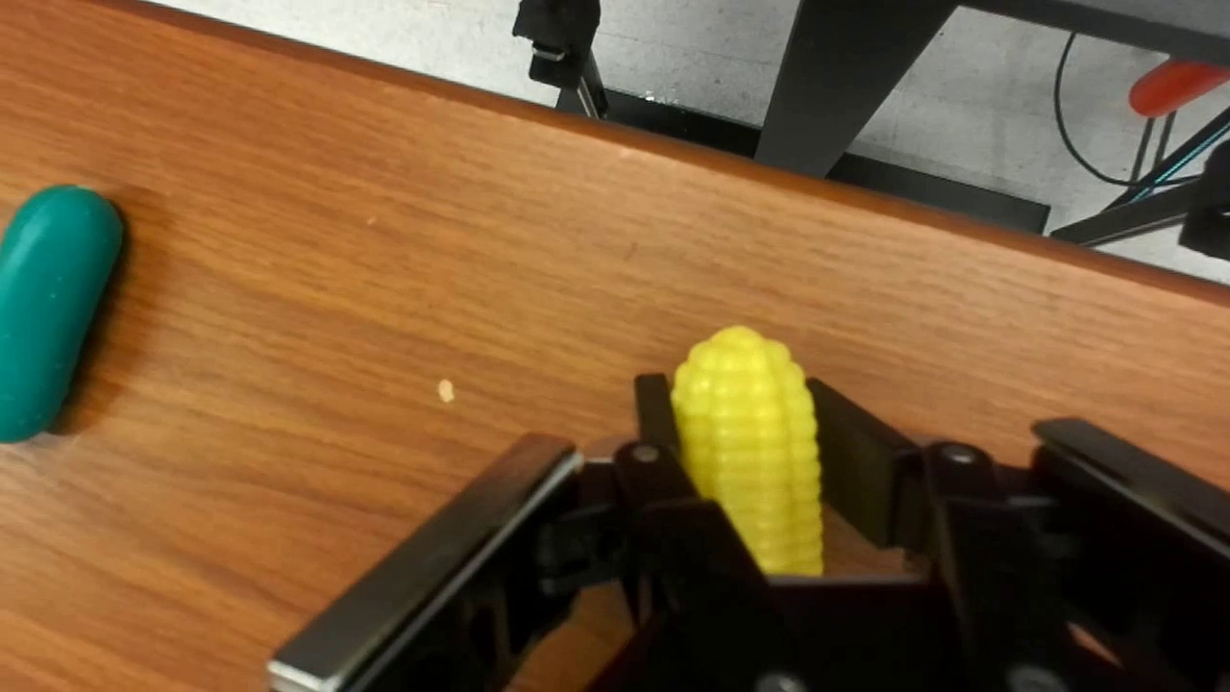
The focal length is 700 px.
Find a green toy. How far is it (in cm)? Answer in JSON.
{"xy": [48, 308], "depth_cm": 18.9}
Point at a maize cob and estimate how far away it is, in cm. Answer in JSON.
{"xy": [754, 452], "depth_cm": 14.4}
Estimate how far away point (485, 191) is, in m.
0.187
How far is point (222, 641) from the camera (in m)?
0.202
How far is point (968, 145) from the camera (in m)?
0.891
